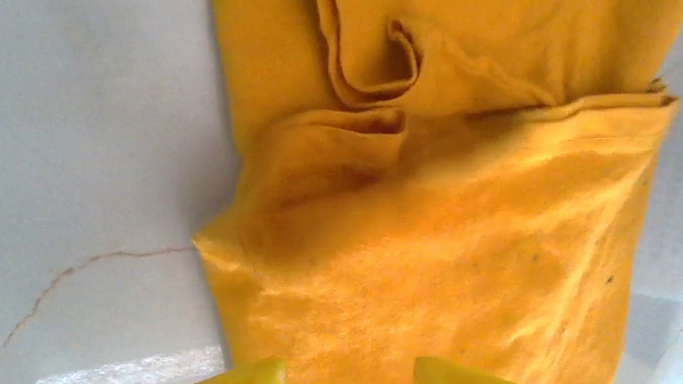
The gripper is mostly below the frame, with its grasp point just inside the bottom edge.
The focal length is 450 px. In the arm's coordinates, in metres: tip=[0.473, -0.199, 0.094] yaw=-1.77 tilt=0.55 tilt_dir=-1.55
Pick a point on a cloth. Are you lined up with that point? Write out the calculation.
Cloth: pixel (452, 116)
Where the gripper would land: (257, 276)
Offset right in the image ≈ 0.078 m
Offset up in the image ≈ 0.043 m
Image right, in the arm's axes = (cos(yaw), sin(yaw)) = (cos(-1.77), sin(-1.77)) = (-0.198, -0.980)
Image up, in the arm's axes = (-sin(yaw), cos(yaw)) = (0.980, -0.198)
Move = offset right * image right + offset up * image up = 0.078 * (-0.198, -0.980) + 0.043 * (0.980, -0.198) = (0.027, -0.085) m
New position = tip + move = (0.473, -0.199) + (0.027, -0.085) = (0.500, -0.284) m
Distance to move = sqrt(0.027^2 + (-0.085)^2) = 0.089 m
Lined up (within 0.02 m)? 0.089 >= 0.02, so no
